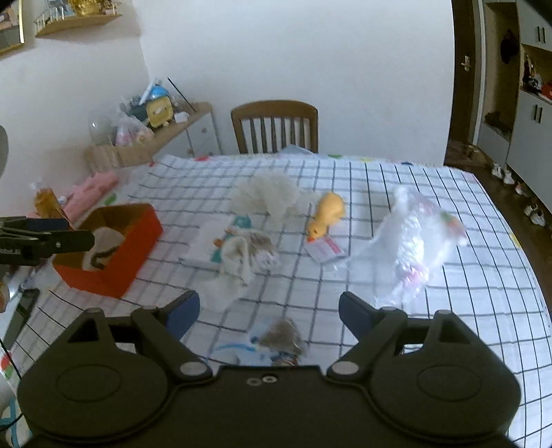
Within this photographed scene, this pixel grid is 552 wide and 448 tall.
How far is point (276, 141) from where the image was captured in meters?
1.282

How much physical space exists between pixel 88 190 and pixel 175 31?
3.171ft

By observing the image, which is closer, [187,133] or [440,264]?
[440,264]

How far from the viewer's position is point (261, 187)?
46.6cm

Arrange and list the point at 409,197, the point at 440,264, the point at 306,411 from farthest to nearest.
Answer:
1. the point at 409,197
2. the point at 440,264
3. the point at 306,411

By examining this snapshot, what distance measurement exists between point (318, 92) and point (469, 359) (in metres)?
1.314

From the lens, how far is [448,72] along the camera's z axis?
2.807ft

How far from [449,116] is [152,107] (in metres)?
1.497

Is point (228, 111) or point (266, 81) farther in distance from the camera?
point (228, 111)

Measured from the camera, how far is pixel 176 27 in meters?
0.948

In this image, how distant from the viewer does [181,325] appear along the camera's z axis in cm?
10.6

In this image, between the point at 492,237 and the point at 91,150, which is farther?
the point at 91,150

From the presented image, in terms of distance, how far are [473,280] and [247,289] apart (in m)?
0.347

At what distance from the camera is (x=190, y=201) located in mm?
567

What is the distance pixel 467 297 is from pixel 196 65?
1451 mm

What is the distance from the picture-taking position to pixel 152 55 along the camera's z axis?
106.1 centimetres

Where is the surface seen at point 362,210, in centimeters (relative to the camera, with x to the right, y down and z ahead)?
(17.2, -4.6, 46.2)

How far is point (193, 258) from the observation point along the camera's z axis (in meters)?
0.391

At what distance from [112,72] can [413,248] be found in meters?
1.388

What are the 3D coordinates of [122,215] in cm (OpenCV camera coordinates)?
(-32.8, -4.3, 50.1)

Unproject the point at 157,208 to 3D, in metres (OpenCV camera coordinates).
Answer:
(-0.271, -0.063, 0.567)

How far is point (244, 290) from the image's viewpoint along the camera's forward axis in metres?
0.339

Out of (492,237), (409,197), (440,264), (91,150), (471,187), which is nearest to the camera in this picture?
(440,264)
